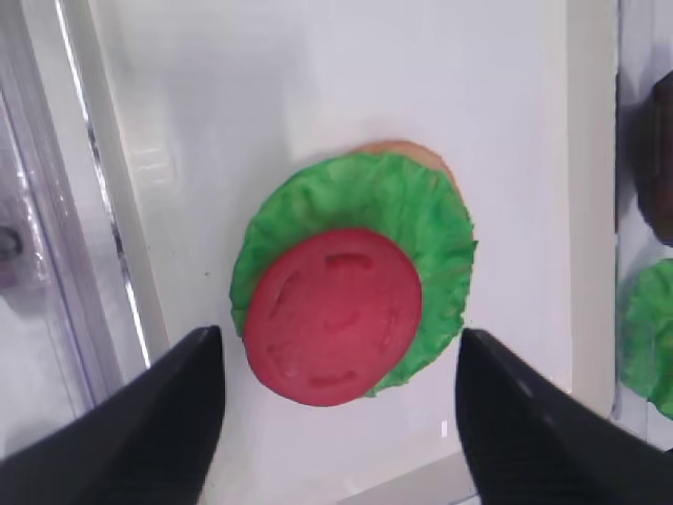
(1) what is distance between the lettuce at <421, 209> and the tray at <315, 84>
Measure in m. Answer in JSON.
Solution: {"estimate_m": 0.073}
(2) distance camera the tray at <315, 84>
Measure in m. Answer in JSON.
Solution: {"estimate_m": 0.227}
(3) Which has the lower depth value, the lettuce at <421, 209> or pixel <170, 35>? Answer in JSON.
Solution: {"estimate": "pixel <170, 35>"}
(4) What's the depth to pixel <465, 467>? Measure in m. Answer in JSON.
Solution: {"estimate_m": 0.296}
